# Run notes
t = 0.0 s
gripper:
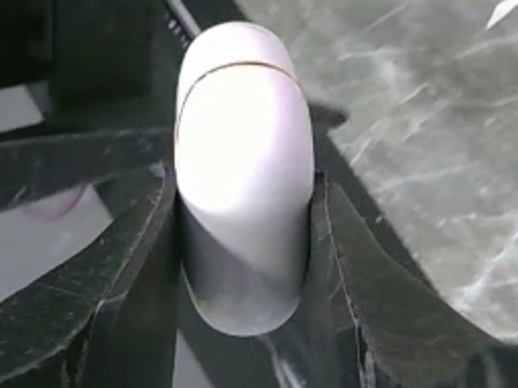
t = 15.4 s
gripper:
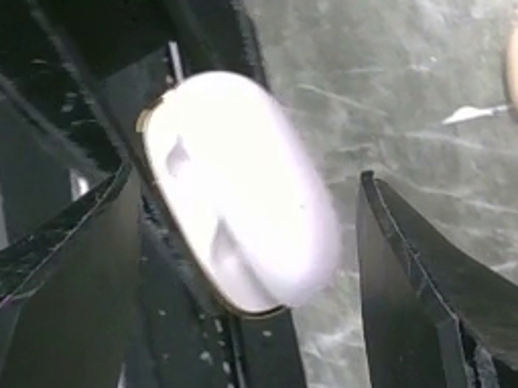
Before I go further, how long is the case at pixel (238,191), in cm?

5.5

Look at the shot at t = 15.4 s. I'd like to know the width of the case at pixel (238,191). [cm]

3.3

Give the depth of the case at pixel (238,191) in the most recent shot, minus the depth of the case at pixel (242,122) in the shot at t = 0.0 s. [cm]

4.7

